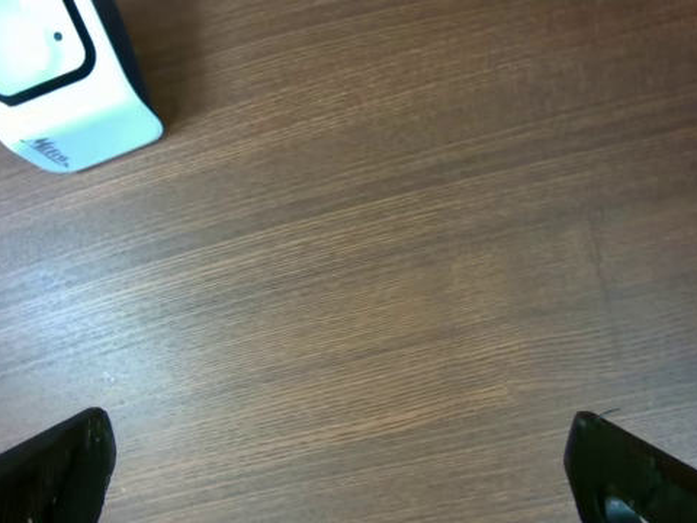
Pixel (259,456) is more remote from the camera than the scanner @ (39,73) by five centimetres.
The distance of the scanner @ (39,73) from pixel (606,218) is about thirty-six centimetres.
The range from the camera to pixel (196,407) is thirty-two centimetres.
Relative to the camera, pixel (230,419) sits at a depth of thirty-two centimetres.
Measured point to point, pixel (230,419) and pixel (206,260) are eleven centimetres apart.
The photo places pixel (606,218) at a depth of thirty-one centimetres.
